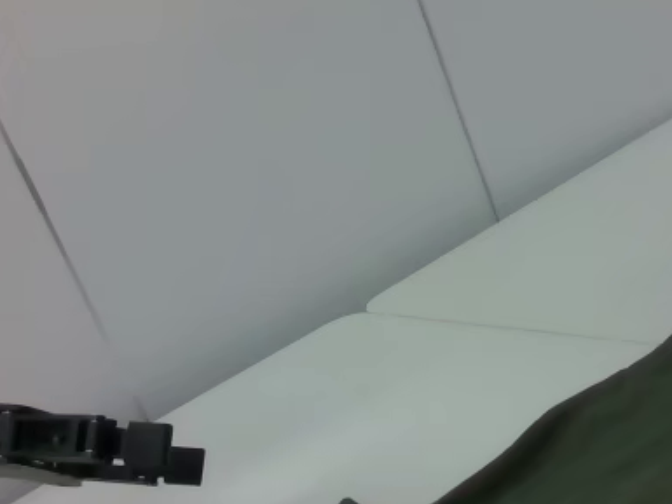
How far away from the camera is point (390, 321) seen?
2.841 ft

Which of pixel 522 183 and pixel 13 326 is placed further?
pixel 522 183

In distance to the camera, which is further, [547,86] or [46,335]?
[547,86]

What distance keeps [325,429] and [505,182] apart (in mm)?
436

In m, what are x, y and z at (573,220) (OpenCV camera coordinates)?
(0.208, -0.028, 0.922)

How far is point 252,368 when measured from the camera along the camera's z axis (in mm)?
896

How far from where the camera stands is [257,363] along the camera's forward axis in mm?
908

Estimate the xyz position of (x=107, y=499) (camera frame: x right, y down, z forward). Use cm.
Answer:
(-15.9, 17.3, 74.0)

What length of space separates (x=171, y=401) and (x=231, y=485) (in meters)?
0.26

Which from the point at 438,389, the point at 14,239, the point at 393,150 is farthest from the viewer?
the point at 393,150

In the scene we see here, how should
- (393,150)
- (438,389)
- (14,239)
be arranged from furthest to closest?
1. (393,150)
2. (14,239)
3. (438,389)

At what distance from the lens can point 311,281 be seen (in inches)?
38.19

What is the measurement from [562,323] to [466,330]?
0.09 metres

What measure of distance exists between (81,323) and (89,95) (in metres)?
0.19

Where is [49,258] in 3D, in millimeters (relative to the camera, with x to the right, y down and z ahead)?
(-232, 6, 876)

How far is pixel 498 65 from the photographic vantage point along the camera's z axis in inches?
40.98

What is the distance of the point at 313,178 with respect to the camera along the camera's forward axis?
96.6cm

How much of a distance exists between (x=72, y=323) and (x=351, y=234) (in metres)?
0.26

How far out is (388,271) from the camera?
100.1 cm

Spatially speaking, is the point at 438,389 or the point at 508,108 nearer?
the point at 438,389

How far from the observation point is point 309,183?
3.166ft

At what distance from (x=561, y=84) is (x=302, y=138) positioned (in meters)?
0.29

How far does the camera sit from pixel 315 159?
0.97 meters
